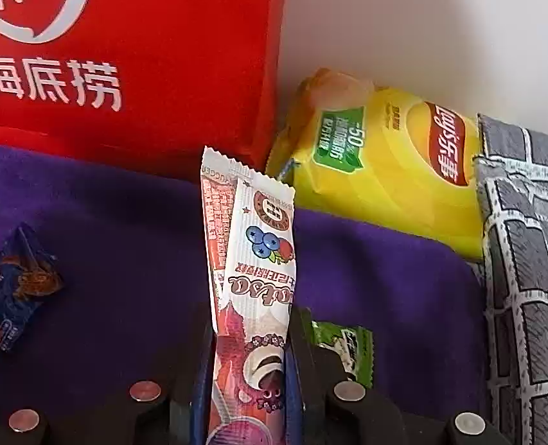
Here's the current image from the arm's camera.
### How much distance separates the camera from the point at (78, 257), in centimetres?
20.2 centimetres

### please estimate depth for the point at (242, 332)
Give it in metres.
0.099 metres

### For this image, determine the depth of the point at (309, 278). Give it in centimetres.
20.5 centimetres

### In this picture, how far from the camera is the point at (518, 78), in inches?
9.9 inches

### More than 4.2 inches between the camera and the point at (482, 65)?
yes

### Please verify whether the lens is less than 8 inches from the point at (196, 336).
yes

